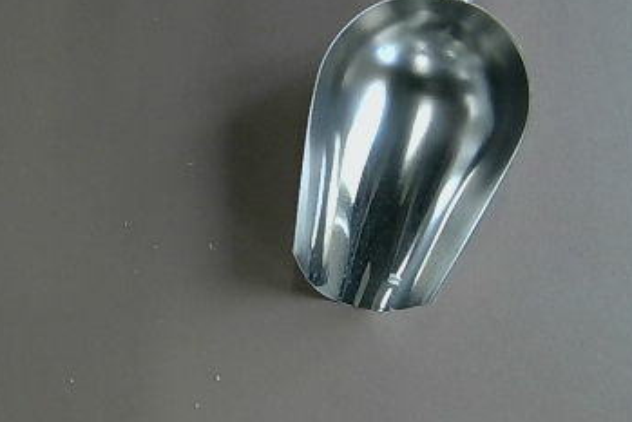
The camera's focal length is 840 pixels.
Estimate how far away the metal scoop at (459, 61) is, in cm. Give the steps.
Physical span ≈ 8.6 cm
Opposite edges: (340, 32), (528, 79)
Span in pixels = √((528 − 340)² + (79 − 32)²) = 194 px
Distance = focal length × physical span / span in pixels = 840 × 8.6 / 194 = 37.2 cm
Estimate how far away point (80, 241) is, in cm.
41.2
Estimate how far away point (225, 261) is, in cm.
40.9
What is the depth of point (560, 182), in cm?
41.2
